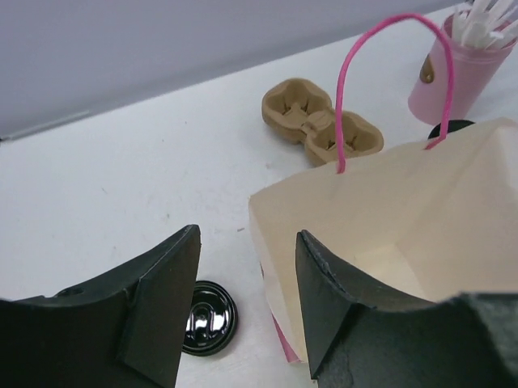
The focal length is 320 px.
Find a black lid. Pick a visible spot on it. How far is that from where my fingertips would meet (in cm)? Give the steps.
Where the fingertips would meet: at (246, 234), depth: about 14.9 cm
Black lid: at (213, 318), depth: about 40.6 cm
Ahead = object depth - fingertip depth = 40.6 - 14.9 = 25.7 cm
Right of the fingertips: about -5.1 cm
Down from the fingertips: about 13.8 cm
Straight-line distance = sqrt(ahead^2 + right^2 + down^2) = sqrt(25.7^2 + (-5.1)^2 + 13.8^2) = 29.6 cm
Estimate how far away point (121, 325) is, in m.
0.068
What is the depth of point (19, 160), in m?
0.606
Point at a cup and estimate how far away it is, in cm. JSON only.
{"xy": [475, 65], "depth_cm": 46.6}
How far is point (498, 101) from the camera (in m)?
0.594
